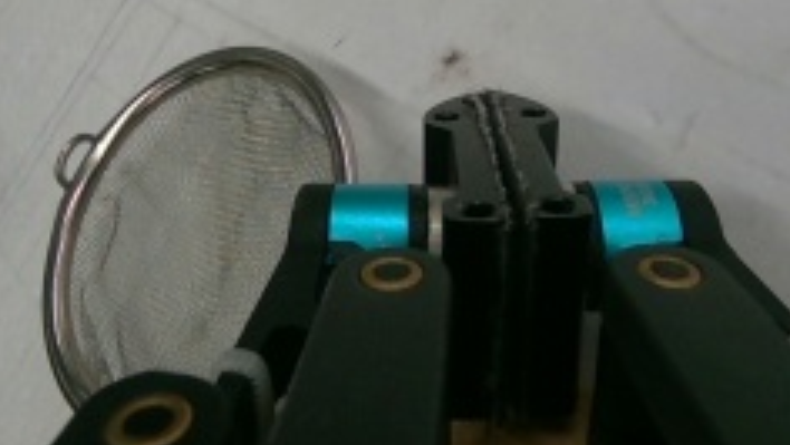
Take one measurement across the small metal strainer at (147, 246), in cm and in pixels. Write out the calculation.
Actual size ≈ 7.1 cm
Endpoints: (57, 373), (283, 57)
Size in pixels = √((283 − 57)² + (373 − 57)²) = 388 px
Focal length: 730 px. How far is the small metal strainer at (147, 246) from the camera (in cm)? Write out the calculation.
Depth = focal length × actual size / size in pixels = 730 × 7.1 / 388 = 13.4 cm
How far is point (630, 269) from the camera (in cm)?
6.8
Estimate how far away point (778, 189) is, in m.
0.09
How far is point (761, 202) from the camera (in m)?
0.09
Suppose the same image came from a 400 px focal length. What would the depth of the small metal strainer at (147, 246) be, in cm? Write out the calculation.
Depth = focal length × actual size / size in pixels = 400 × 7.1 / 388 = 7.3 cm
